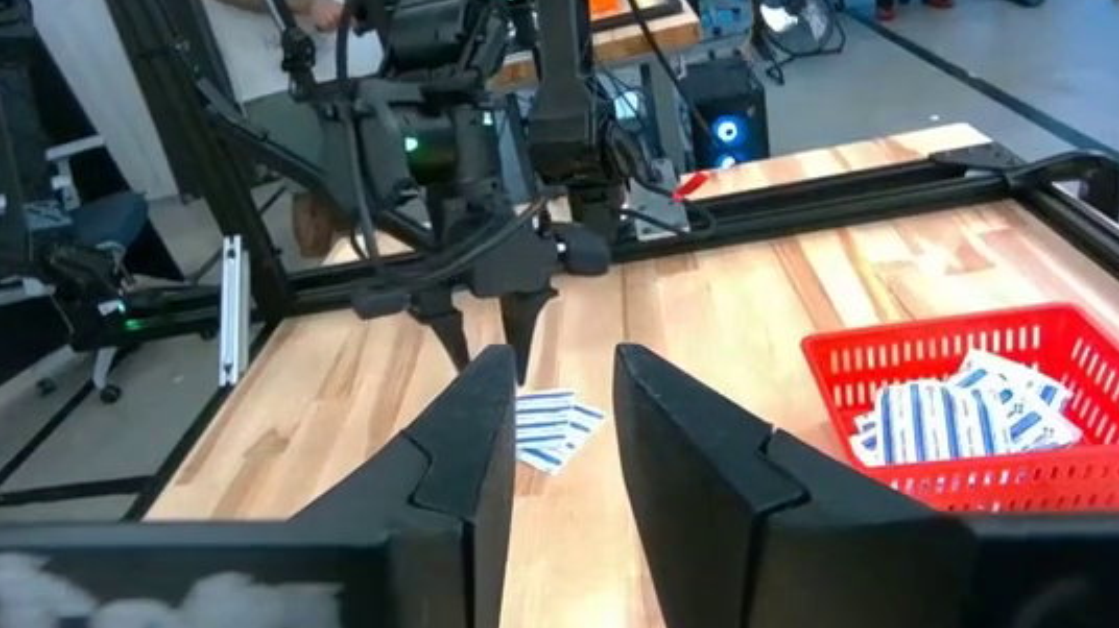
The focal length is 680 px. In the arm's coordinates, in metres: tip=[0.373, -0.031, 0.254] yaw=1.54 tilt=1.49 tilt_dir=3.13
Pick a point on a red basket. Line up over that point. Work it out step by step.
Red basket: pixel (1109, 474)
Spot straight below the gripper: below the image
Gap right in the image ~ 0.216 m
Gap up in the image ~ 0.152 m
Image right, in the arm's axes = (cos(yaw), sin(yaw)) = (cos(1.54), sin(1.54)) = (0.031, 1.000)
Image up, in the arm's axes = (-sin(yaw), cos(yaw)) = (-1.000, 0.031)
Move = gap right * image right + gap up * image up = 0.216 * (0.031, 1.000) + 0.152 * (-1.000, 0.031) = (-0.145, 0.221) m
Target = tip + move = (0.373, -0.031) + (-0.145, 0.221) = (0.228, 0.190) m
Length of the move = sqrt((-0.145)**2 + 0.221**2) = 0.264 m
Lined up before moving (within 0.02 m)? 0.264 >= 0.02, so no
